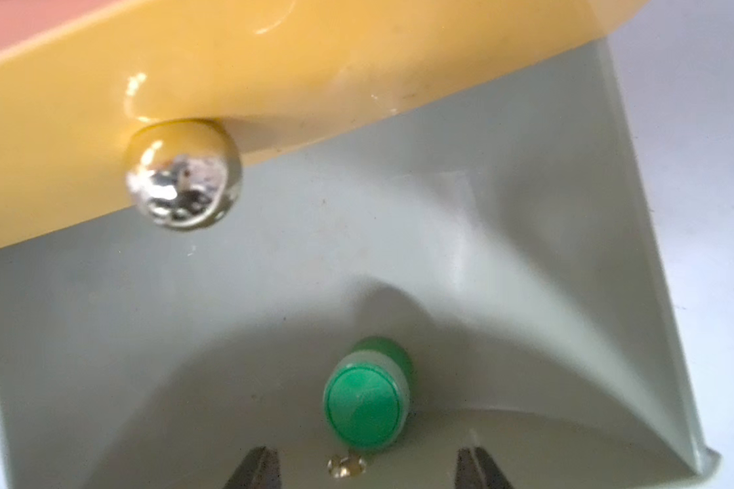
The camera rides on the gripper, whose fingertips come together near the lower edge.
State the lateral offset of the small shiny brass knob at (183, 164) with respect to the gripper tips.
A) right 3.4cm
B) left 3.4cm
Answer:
B
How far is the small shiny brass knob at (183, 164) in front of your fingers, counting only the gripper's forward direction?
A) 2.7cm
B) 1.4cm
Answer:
B
